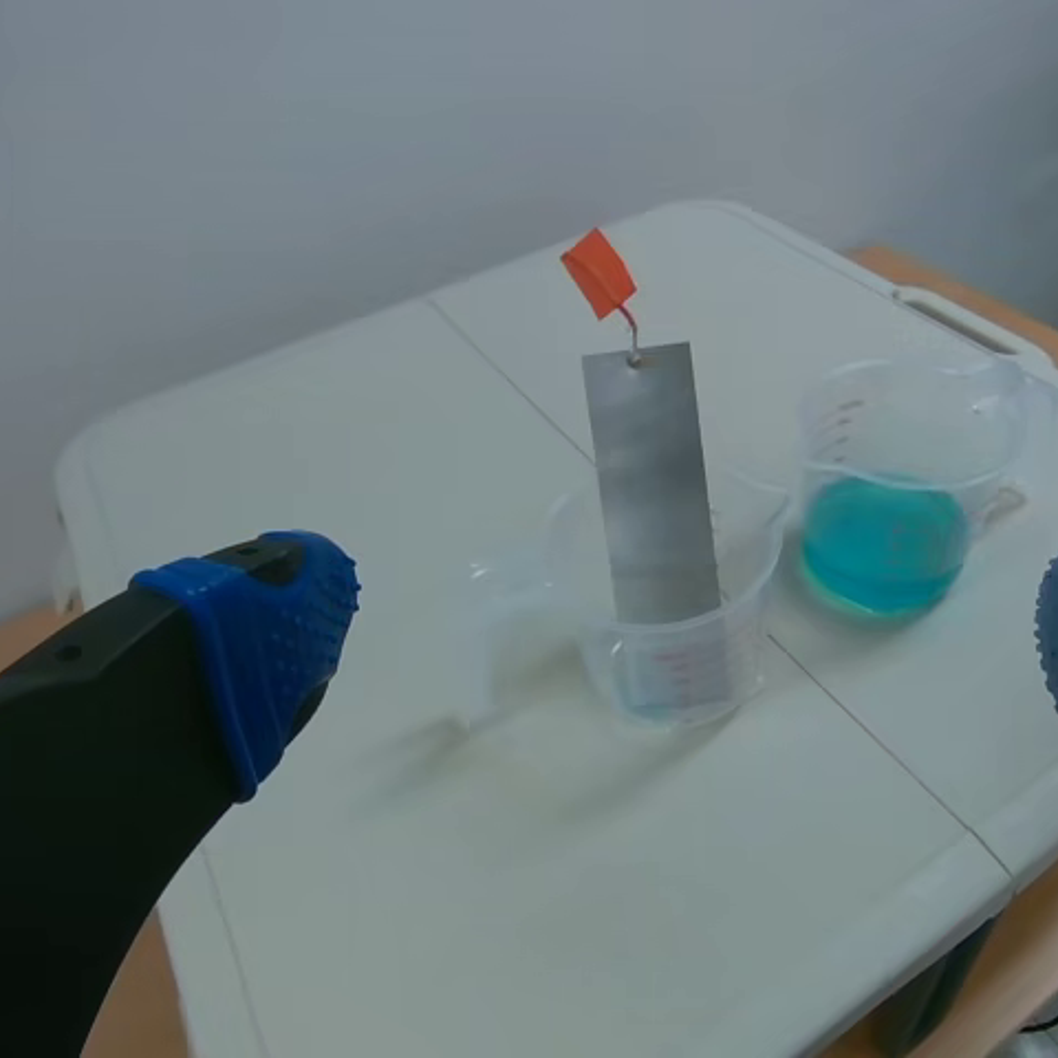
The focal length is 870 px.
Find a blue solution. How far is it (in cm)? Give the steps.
Pixel: (882, 549)
Edge pixels: (802, 536), (961, 560)
Size in pixels = sqrt((961 - 802)^2 + (560 - 536)^2) = 161 px
Physical size: about 7.1 cm
Depth = focal length * physical size / size in pixels = 870 * 7.1 / 161 = 38.4 cm
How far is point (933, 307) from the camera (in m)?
0.597
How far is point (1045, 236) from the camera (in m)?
1.276
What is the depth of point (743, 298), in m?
0.612
